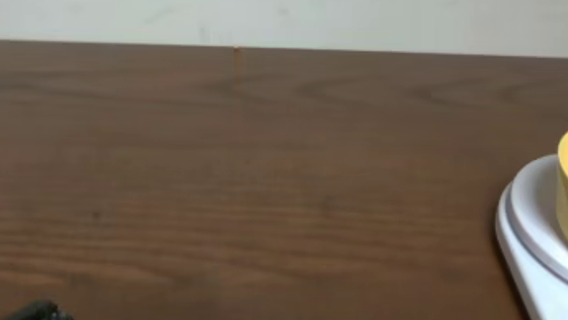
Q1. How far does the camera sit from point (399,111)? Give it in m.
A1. roughly 0.499 m

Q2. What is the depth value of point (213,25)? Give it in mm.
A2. roughly 598 mm

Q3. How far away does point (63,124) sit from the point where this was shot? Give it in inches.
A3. roughly 18.2 in

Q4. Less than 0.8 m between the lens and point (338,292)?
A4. yes

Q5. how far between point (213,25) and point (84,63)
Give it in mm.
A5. roughly 139 mm

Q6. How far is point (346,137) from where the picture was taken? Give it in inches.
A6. roughly 18.0 in

